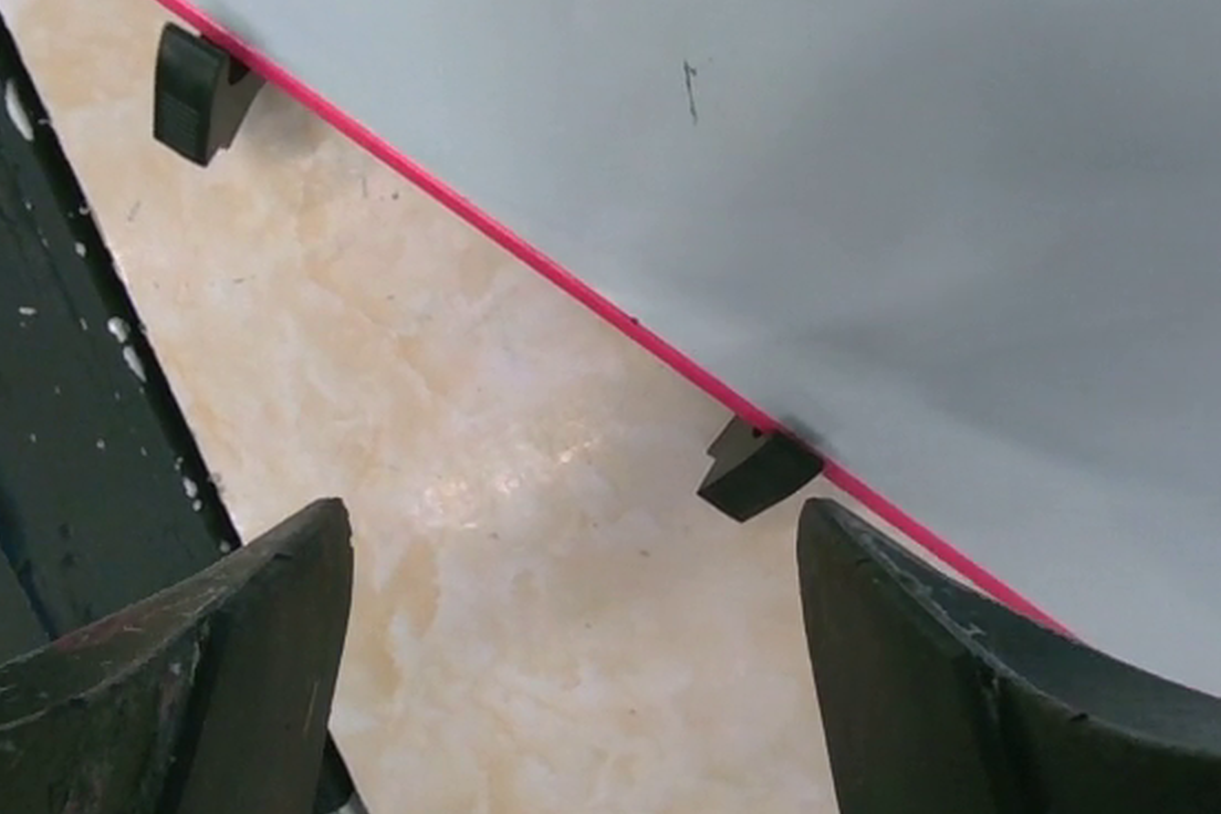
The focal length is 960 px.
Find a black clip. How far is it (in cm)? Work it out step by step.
Position in the image: (206, 85)
Edge pixels: (155, 76), (239, 122)
Size in pixels = √((239 - 155)² + (122 - 76)²) = 96 px
Physical size ≈ 1.9 cm
Depth = focal length × physical size / size in pixels = 960 × 1.9 / 96 = 19.0 cm
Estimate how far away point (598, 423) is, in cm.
23.9
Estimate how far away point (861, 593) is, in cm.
11.1
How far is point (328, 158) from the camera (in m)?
0.231
